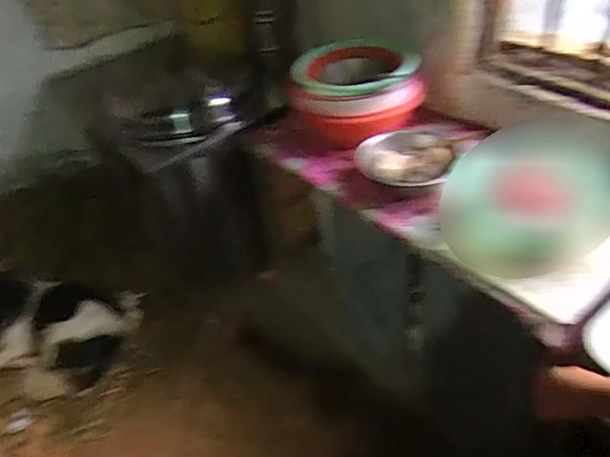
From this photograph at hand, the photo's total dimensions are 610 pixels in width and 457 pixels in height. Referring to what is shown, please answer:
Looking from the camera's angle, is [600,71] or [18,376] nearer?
[600,71]

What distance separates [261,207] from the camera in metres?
1.852

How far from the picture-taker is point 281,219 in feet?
6.213

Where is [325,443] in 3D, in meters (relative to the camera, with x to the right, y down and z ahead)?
(0.059, 0.643, 1.605)

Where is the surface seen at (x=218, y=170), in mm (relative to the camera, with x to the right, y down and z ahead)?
(-282, -189, 1724)

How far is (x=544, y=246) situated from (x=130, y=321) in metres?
1.425

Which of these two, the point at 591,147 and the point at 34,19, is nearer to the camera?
the point at 591,147

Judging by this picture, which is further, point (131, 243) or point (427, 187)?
point (131, 243)

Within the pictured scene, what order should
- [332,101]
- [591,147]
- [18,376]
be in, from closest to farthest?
[591,147]
[332,101]
[18,376]

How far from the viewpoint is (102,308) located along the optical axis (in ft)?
6.222

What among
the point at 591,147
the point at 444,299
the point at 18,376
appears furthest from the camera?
the point at 18,376

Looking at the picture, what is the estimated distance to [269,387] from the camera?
1.701 metres

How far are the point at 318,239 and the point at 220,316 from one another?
0.501m

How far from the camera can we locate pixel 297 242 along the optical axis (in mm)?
1968

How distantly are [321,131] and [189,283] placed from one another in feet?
2.849

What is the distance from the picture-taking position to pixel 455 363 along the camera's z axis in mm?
1611

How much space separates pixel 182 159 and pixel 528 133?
1005 millimetres

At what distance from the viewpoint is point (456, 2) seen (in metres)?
1.324

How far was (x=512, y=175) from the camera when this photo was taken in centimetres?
119.1

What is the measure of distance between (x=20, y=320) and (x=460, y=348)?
151.7 cm

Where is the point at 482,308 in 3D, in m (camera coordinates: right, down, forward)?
(0.513, 0.232, 1.576)

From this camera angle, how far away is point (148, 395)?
5.617ft

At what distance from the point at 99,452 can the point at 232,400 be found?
1.355 ft
